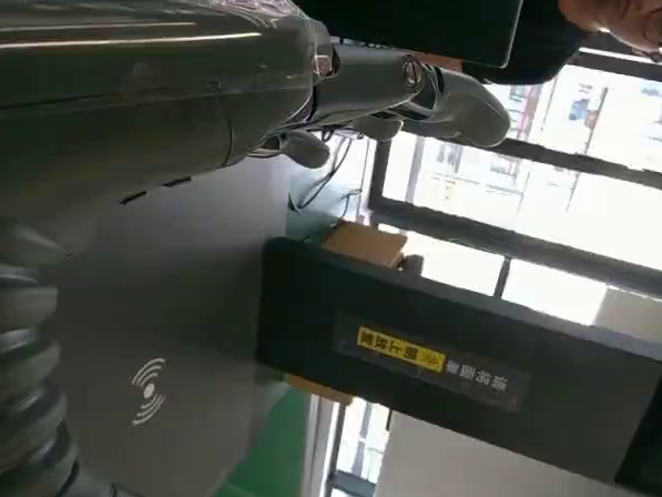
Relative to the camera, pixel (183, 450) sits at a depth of 19.8 inches.
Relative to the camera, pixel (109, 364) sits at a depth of 14.2 inches.
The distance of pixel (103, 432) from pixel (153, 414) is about 2.3 inches.
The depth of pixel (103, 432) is 14.7 inches.
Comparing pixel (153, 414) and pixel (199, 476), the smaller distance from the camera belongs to pixel (153, 414).
